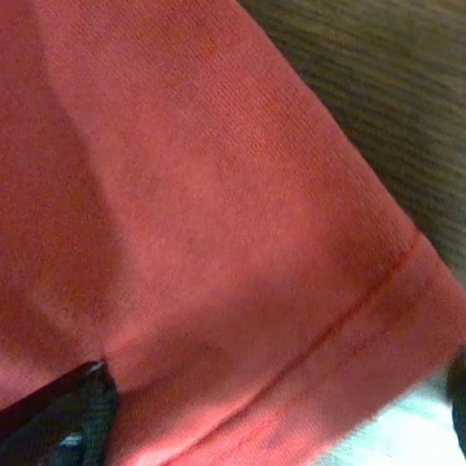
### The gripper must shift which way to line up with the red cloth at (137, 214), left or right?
left

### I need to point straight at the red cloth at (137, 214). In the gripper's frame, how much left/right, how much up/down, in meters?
left by 0.030 m, up by 0.038 m

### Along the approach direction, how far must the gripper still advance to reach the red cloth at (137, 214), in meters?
0.010 m

